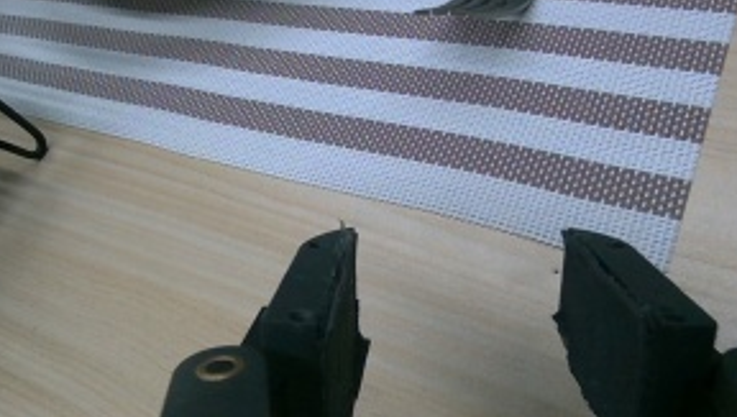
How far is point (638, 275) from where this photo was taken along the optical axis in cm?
7.7

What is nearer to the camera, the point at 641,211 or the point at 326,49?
the point at 641,211

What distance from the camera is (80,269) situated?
7.18 inches

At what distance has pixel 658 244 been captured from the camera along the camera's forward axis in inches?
4.93

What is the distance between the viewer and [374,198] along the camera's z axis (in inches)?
6.23

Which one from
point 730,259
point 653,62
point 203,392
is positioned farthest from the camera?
point 653,62

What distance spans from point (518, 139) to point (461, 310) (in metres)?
0.051

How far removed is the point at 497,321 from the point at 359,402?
1.50 inches

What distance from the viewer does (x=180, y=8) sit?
0.238 metres

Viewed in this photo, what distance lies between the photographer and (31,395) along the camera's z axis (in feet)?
0.539

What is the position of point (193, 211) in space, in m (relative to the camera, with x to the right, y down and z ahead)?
(-0.054, 0.001, 0.179)

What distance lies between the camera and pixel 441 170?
156 millimetres

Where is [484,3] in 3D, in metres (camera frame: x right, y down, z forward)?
(0.036, -0.063, 0.172)

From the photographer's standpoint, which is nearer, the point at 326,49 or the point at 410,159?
the point at 410,159

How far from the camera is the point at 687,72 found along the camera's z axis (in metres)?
0.145

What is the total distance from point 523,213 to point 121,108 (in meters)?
0.157

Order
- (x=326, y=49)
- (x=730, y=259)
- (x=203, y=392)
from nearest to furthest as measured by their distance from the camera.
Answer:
(x=203, y=392) → (x=730, y=259) → (x=326, y=49)

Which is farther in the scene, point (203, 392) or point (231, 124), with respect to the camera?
point (231, 124)

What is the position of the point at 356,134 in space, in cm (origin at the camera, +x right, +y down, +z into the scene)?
(-0.3, -2.3, 17.2)

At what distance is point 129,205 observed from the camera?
0.190m

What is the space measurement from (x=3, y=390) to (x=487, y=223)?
149 millimetres

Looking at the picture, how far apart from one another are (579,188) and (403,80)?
2.65 inches
